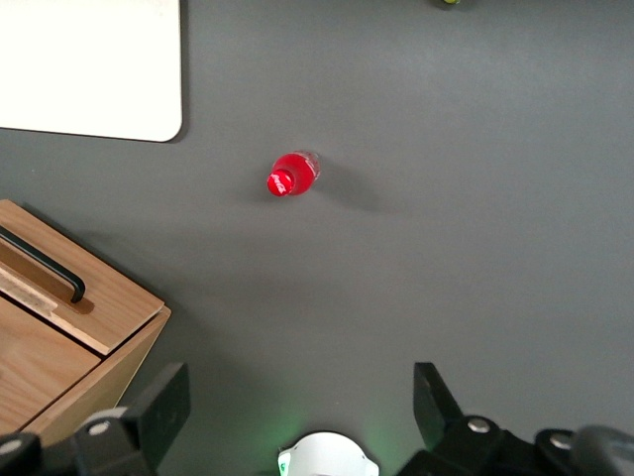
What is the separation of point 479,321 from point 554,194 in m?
0.227

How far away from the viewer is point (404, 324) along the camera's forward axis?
63.5cm

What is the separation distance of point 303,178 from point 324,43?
0.736 ft

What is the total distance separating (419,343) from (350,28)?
1.634 feet

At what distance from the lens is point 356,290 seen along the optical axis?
0.626 m

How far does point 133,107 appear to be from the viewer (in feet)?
1.890

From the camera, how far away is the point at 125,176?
1.996ft

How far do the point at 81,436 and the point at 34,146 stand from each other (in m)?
0.681

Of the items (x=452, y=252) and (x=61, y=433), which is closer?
(x=61, y=433)

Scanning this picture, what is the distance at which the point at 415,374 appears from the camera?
0.138 meters

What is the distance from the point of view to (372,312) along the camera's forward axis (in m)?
0.635

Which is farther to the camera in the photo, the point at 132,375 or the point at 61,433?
the point at 132,375

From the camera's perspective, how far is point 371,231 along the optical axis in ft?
1.959

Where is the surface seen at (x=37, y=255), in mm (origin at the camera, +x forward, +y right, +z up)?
(517, -389, -23)

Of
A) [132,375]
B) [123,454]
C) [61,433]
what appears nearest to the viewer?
[123,454]

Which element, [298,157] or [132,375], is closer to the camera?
[298,157]

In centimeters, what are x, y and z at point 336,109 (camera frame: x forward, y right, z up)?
(55.3, 2.1, 18.7)

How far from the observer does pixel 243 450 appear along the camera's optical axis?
74.0 cm

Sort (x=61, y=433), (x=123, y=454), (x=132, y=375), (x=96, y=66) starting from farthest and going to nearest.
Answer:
1. (x=132, y=375)
2. (x=96, y=66)
3. (x=61, y=433)
4. (x=123, y=454)

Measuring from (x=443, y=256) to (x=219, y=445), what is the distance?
0.563 metres

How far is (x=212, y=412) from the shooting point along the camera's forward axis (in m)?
0.721

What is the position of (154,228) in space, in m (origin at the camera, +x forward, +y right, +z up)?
(0.629, -0.277, 0.016)

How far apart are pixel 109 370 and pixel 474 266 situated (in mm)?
542
